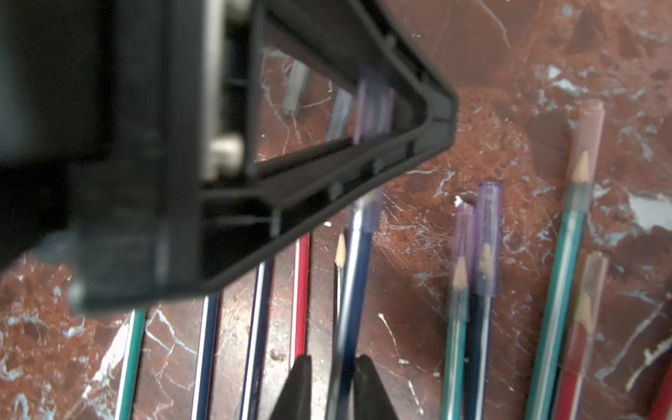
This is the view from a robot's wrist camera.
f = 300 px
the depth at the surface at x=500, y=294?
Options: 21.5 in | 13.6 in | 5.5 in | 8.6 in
5.5 in
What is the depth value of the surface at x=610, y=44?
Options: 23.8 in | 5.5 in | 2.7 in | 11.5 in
5.5 in
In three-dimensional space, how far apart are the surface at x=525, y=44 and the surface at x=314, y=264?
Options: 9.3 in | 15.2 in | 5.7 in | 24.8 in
5.7 in
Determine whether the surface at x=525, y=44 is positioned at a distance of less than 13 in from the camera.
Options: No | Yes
Yes
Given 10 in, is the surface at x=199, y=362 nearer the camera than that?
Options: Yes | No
Yes
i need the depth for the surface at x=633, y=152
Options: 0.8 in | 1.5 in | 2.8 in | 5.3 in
5.3 in
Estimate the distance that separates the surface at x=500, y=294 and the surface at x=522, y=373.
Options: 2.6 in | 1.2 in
1.2 in
